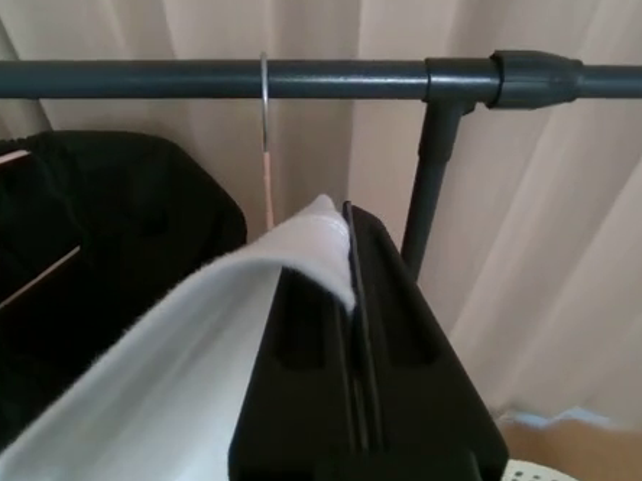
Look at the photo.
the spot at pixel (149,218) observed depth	0.481 m
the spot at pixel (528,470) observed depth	0.959 m
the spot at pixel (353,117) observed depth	0.586 m
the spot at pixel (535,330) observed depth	0.984 m
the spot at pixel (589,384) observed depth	1.173 m
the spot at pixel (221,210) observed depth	0.556 m
